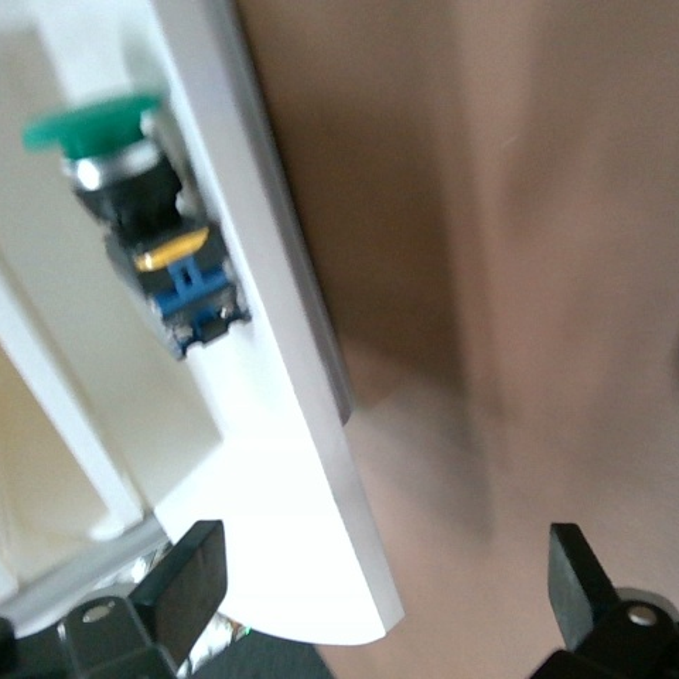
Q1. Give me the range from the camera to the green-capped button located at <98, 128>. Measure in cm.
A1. 19.7

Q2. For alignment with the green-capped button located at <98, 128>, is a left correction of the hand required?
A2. yes

